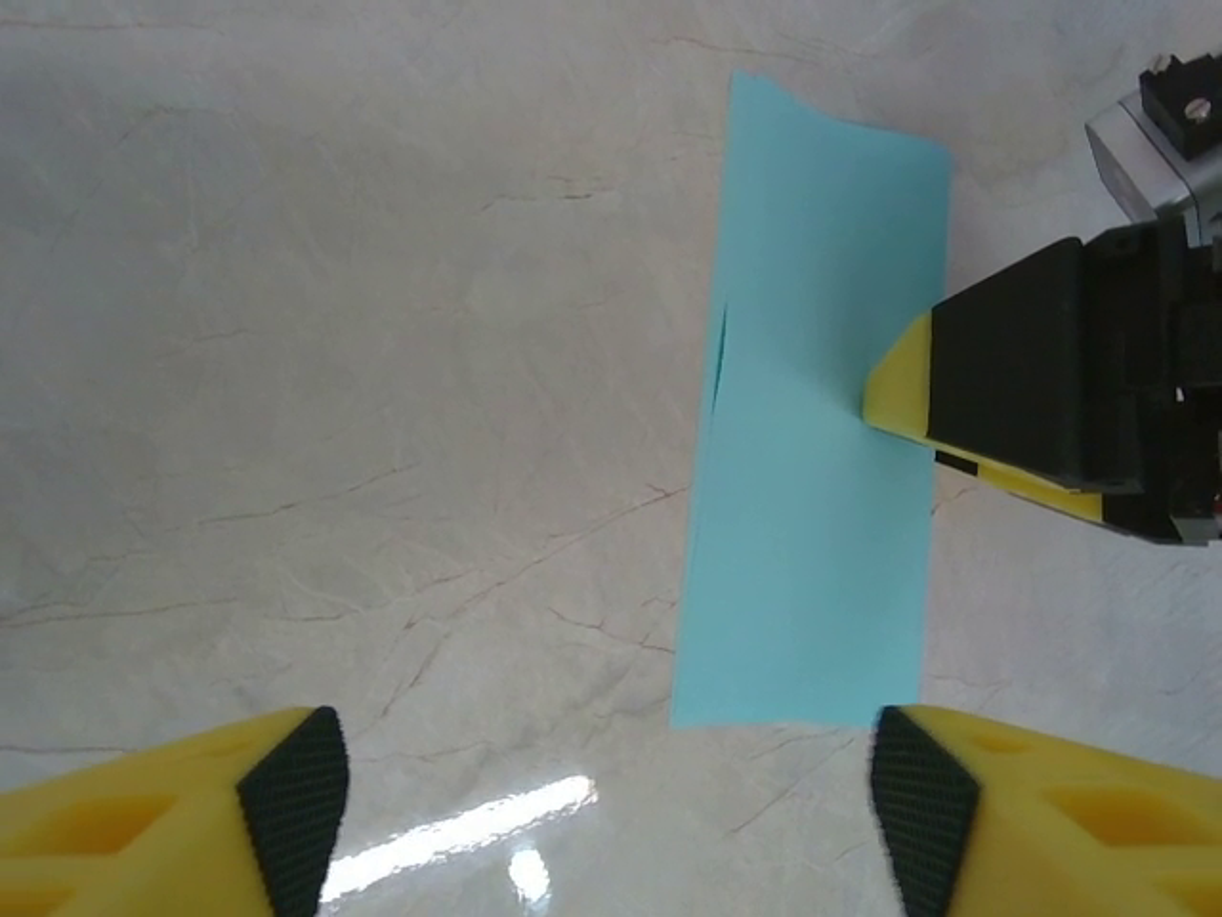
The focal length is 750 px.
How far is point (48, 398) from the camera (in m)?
0.125
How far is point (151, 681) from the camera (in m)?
0.132
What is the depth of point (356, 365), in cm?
15.5
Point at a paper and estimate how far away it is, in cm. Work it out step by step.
Location: (808, 526)
Edges: (793, 719), (846, 124)
Apparent span = sqrt((846 - 793)**2 + (719 - 124)**2) = 597 px
Actual span ~ 19.5 cm
Depth = focal length * actual span / apparent span = 750 * 19.5 / 597 = 24.5 cm
